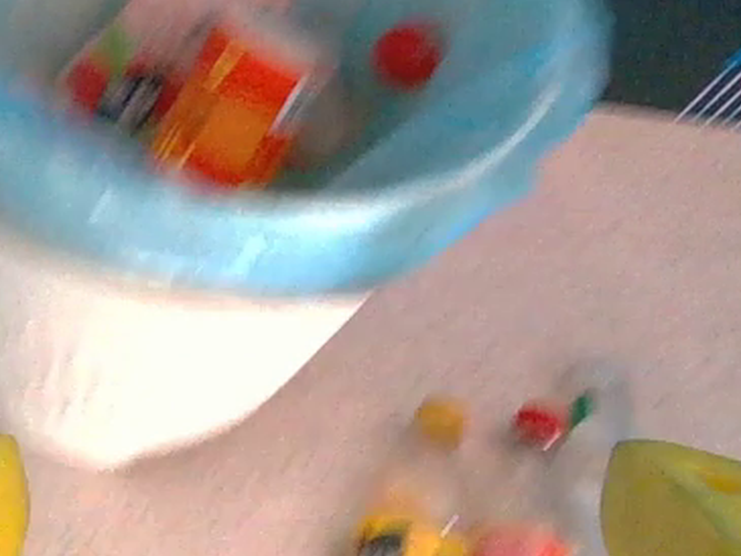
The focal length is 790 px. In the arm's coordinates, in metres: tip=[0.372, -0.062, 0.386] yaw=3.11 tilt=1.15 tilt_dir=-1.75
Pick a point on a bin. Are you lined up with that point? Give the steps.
Bin: pixel (118, 333)
Spot straight below the gripper: below the image
Gap right in the image ≈ -0.017 m
Gap up in the image ≈ 0.095 m
Image right, in the arm's axes = (cos(yaw), sin(yaw)) = (cos(3.11), sin(3.11)) = (-1.000, 0.032)
Image up, in the arm's axes = (-sin(yaw), cos(yaw)) = (-0.032, -1.000)
Move = gap right × image right + gap up × image up = -0.017 × (-1.000, 0.032) + 0.095 × (-0.032, -1.000) = (0.014, -0.096) m
New position = tip + move = (0.372, -0.062) + (0.014, -0.096) = (0.386, -0.158) m
Length of the move = √(0.014² + (-0.096)²) = 0.097 m
Lined up (within 0.02 m)? 0.097 ≥ 0.02, so no
